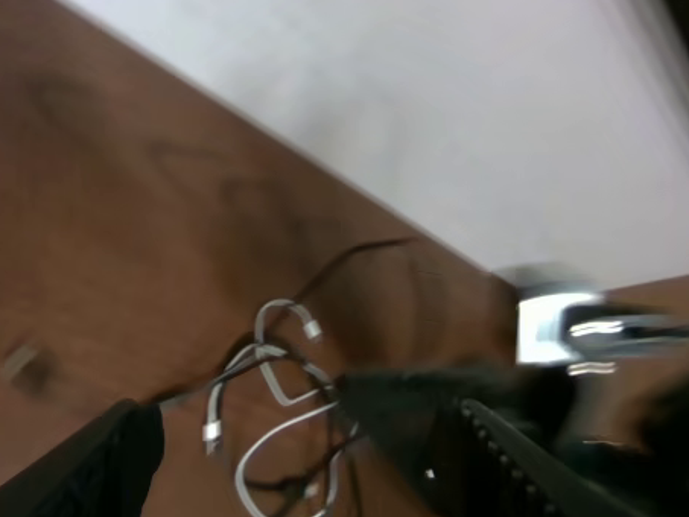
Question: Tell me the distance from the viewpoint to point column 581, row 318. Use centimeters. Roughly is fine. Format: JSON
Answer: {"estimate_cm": 23}

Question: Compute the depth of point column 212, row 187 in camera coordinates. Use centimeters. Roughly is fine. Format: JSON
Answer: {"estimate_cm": 51}

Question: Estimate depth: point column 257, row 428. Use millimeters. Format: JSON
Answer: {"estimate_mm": 486}

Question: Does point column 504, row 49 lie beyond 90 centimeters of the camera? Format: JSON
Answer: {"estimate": false}

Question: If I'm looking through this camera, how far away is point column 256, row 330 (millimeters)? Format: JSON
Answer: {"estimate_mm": 513}

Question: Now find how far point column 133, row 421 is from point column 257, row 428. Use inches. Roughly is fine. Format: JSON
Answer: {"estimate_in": 17}

